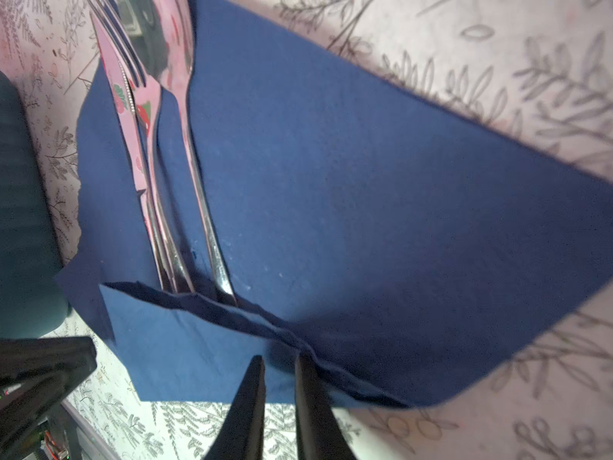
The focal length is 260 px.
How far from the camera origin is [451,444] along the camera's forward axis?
0.079 meters

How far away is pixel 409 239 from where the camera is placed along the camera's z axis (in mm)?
72

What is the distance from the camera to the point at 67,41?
0.142 metres

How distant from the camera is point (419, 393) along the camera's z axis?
0.077 metres

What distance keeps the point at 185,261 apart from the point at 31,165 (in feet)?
0.649

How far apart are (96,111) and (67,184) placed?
0.284 feet

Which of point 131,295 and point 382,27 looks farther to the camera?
point 131,295

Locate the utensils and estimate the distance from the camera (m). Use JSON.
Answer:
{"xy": [155, 207], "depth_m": 0.120}

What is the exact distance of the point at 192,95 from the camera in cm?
9.7

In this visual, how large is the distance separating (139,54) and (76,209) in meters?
0.135

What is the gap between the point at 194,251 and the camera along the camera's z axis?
114mm

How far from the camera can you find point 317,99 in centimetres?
7.5

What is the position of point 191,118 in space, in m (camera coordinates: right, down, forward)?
(-0.047, -0.042, 0.100)

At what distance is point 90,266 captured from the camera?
0.168 metres

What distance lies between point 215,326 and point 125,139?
4.04 inches

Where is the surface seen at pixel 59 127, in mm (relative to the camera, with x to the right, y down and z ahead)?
(-179, -70, 167)

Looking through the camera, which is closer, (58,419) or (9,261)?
(9,261)

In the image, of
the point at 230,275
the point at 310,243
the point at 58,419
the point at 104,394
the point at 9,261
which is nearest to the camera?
the point at 310,243
